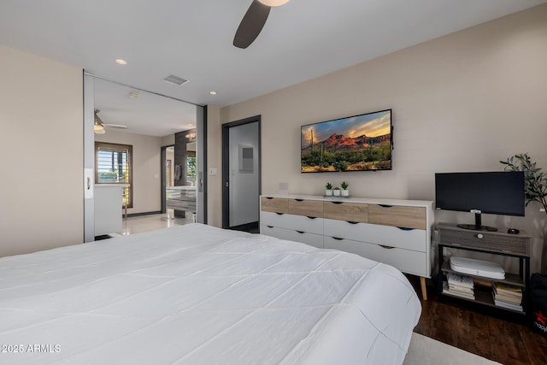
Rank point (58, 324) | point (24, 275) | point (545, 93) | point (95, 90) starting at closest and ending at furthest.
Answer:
point (58, 324)
point (24, 275)
point (545, 93)
point (95, 90)

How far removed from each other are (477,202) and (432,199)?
46 centimetres

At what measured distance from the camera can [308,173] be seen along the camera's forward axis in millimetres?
3500

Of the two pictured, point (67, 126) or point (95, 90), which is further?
point (95, 90)

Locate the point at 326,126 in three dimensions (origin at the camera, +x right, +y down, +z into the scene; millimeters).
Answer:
(734, -776, 3234)

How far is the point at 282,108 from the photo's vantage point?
3824 mm

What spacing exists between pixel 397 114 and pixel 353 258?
6.83ft

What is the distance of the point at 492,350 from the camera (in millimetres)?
1593

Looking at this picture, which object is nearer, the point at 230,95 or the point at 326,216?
the point at 326,216

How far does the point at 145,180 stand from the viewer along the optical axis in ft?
24.9

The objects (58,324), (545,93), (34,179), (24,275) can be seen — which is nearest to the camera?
(58,324)

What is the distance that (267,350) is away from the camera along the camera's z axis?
2.19 ft

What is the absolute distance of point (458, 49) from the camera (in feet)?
7.77

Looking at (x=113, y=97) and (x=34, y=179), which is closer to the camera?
(x=34, y=179)

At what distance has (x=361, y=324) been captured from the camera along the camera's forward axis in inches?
32.9

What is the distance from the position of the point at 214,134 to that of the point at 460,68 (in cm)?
386

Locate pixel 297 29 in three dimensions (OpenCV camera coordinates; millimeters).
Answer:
(241, -1514, 2293)

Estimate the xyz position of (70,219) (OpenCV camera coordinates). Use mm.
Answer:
(-2605, 472, 2973)

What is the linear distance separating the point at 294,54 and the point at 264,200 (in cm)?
197

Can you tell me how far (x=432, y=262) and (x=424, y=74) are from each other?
2.05 meters

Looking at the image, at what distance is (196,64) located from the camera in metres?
3.00

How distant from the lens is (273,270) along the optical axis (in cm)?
124

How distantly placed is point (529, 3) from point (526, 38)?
0.27 meters
